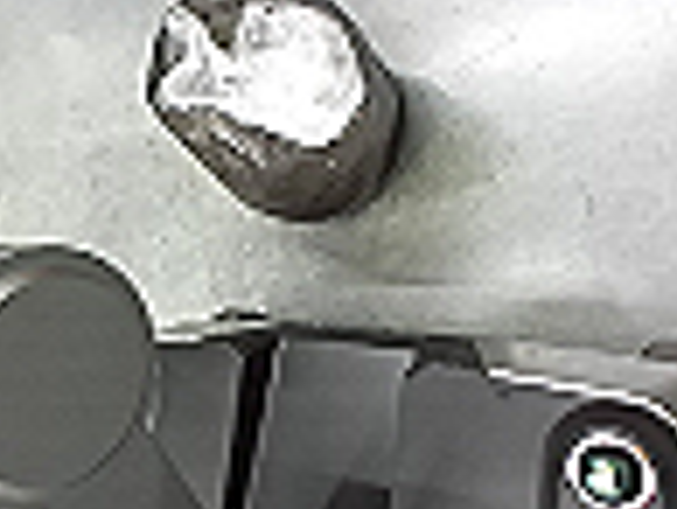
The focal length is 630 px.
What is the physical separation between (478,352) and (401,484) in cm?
13.2

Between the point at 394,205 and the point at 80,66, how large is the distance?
84.0cm

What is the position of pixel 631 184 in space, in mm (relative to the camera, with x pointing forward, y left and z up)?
(699, -325, 78)

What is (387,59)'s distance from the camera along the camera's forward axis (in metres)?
0.883

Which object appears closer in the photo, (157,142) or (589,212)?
(589,212)

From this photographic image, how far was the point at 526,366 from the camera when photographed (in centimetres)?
51.2

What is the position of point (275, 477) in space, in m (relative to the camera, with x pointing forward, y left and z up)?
(0.642, 0.064, -0.228)

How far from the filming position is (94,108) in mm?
1285

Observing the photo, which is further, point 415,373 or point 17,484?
point 415,373

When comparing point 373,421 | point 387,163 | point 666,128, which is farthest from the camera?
point 387,163

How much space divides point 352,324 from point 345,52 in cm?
36.5

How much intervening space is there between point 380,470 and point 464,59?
0.528 metres

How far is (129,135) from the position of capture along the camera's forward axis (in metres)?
1.212

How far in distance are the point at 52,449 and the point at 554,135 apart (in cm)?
64.0

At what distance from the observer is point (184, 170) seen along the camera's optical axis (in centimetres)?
111.4

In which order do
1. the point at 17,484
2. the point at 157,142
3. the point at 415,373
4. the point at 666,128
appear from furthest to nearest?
the point at 157,142, the point at 666,128, the point at 415,373, the point at 17,484

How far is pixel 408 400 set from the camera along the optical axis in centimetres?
53.6

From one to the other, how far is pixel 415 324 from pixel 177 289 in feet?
1.548

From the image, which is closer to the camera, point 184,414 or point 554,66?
point 184,414

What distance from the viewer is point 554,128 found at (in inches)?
29.49

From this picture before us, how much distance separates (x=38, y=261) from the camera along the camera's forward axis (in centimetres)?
29.6

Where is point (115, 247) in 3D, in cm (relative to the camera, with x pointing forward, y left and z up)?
(122.0, 43.1, 1.3)

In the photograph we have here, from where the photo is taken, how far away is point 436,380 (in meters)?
0.524
